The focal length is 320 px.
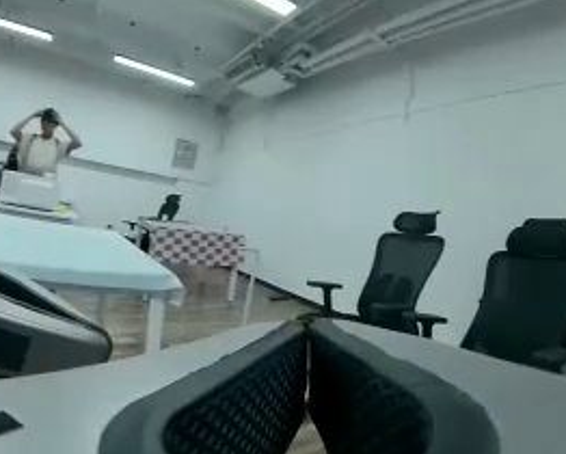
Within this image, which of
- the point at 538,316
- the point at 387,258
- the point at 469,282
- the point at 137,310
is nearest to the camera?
the point at 538,316

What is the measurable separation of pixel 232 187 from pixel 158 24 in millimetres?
2793

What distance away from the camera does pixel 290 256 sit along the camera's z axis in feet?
13.243

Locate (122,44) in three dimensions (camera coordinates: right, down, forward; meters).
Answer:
(-2.445, -2.578, 4.091)

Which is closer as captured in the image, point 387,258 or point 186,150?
point 387,258

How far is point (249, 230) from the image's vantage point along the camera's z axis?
190.92 inches

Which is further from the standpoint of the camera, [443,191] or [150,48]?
[150,48]

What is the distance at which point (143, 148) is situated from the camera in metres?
5.315

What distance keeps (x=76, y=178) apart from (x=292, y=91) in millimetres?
3704

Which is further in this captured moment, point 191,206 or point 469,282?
point 191,206

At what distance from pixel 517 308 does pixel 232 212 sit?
14.979ft

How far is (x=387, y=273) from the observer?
6.294 ft

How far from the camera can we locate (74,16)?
369.0cm

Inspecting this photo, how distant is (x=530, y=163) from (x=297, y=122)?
2.993 metres

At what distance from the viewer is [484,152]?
221.8 centimetres

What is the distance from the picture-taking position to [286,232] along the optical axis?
4.152 m

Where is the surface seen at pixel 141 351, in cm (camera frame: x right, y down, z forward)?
(-91.4, 82.5, 206.3)

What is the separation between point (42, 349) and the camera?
0.446 ft

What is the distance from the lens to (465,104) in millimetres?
2359

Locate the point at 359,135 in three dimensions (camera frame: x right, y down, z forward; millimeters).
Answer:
(820, -970, 3316)

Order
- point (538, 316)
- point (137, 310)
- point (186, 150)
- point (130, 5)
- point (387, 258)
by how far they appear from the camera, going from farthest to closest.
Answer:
point (186, 150)
point (130, 5)
point (137, 310)
point (387, 258)
point (538, 316)

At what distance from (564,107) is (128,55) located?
16.763 feet

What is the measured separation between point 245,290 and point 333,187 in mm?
1656
